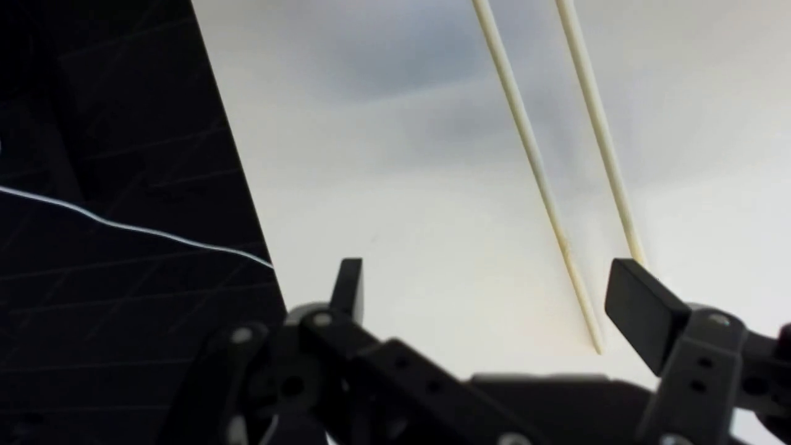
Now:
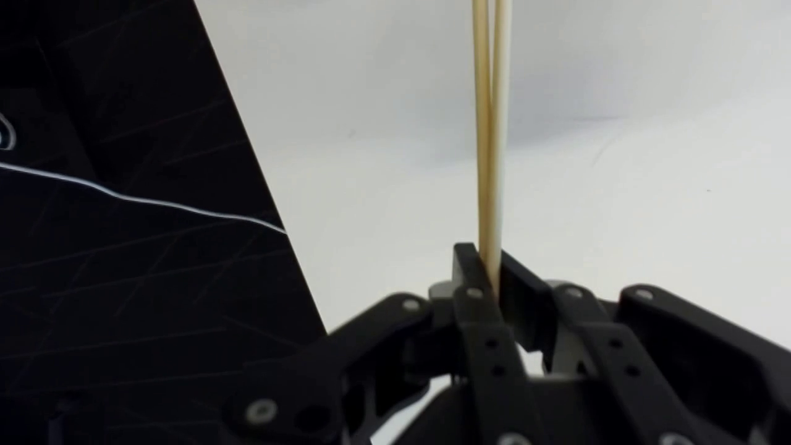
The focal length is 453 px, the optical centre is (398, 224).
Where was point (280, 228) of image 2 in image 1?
[267, 262]
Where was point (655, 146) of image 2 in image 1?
[694, 283]
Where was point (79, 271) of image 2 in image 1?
[52, 289]
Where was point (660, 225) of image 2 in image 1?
hidden
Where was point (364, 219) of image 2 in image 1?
[375, 323]
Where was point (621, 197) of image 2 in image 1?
hidden
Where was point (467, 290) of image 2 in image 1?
on the gripper
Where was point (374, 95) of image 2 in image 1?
[398, 200]
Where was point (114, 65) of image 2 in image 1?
[109, 85]
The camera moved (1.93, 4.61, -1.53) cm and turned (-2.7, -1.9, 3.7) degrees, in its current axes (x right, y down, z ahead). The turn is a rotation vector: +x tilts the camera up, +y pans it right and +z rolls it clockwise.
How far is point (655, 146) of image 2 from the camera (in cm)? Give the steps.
In image 1: (694, 283)
Lens distortion: small
Corrected for the turn = (694, 283) rotated by (2.7, 1.9, -3.7) degrees = (717, 242)
Shift in y = 242 - 146 = 96 px
Pixels from centre = 242 - 224 = 18 px
Depth = (focal length × move down - pixels from centre × move ahead) / shift = (453 × 4.61 - 18 × (-1.53)) / 96 = (2088.33 - (-27.54)) / 96 = 2115.87 / 96 = 22.0 cm
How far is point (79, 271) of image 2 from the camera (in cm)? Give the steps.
In image 1: (52, 289)
Lens distortion: small
Corrected for the turn = (52, 289) rotated by (2.7, 1.9, -3.7) degrees = (81, 287)
Shift in y = 287 - 271 = 16 px
Pixels from centre = 287 - 224 = 63 px
Depth = (focal length × move down - pixels from centre × move ahead) / shift = (453 × 4.61 - 63 × (-1.53)) / 16 = (2088.33 - (-96.39)) / 16 = 2184.72 / 16 = 136.5 cm
